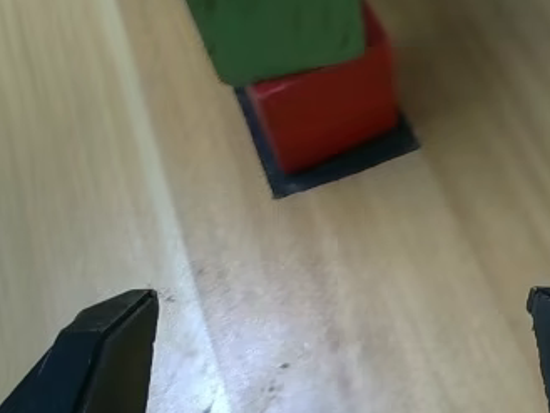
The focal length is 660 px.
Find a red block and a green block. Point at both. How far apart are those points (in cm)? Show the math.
Red block: at (315, 112), depth ~ 18.8 cm
Green block: at (278, 12), depth ~ 15.5 cm
Difference across the image ~ 1.9 cm
Depth difference = 18.8 - 15.5 = 3.3 cm
Distance = sqrt(difference across the image**2 + depth difference**2) = sqrt(1.9**2 + 3.3**2) = 3.8 cm
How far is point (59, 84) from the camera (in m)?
0.244
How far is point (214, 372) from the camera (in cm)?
18.9
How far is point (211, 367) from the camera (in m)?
0.189
